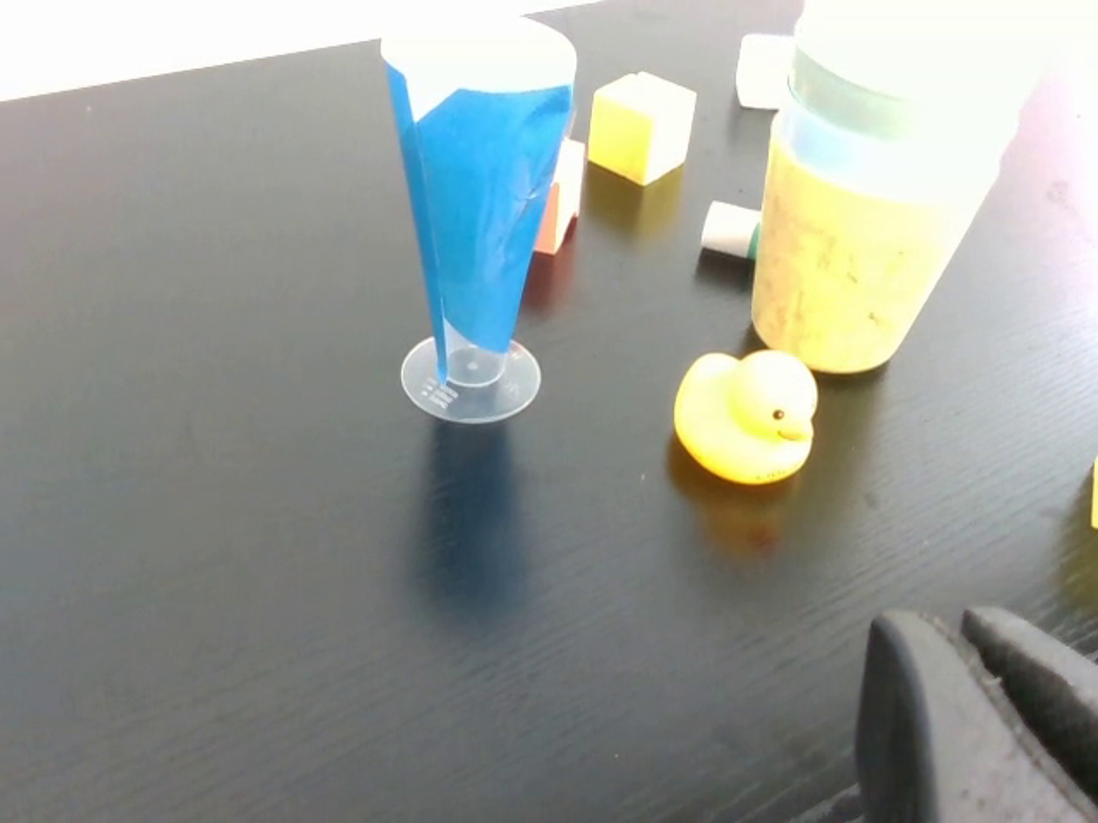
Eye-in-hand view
### Grasp planning: width of the duck at x=745, y=410?
1. 0.028 metres
2. 0.049 metres
2

### Depth reading at the duck at x=745, y=410?
1. 0.246 metres
2. 0.354 metres
2

